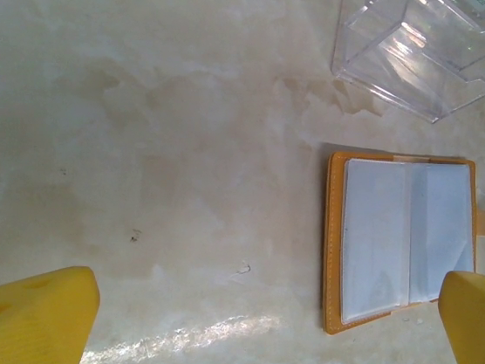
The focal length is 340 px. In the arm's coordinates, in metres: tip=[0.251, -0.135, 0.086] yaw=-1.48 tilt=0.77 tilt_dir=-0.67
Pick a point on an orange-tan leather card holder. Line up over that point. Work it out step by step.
Orange-tan leather card holder: pixel (398, 242)
Going straight down, the gripper lands at: (178, 247)
Gap right in the picture ≈ 0.142 m
Gap up in the picture ≈ -0.008 m
Picture right, in the arm's axes = (cos(yaw), sin(yaw)) = (cos(-1.48), sin(-1.48)) = (0.091, -0.996)
Picture up, in the arm's axes = (-sin(yaw), cos(yaw)) = (0.996, 0.091)
Move = gap right × picture right + gap up × picture up = 0.142 × (0.091, -0.996) + (-0.008) × (0.996, 0.091) = (0.005, -0.142) m
New position = tip + move = (0.251, -0.135) + (0.005, -0.142) = (0.256, -0.277) m
Length of the move = √(0.005² + (-0.142)²) = 0.142 m
Already lined up (within 0.02 m)? 0.142 ≥ 0.02, so no
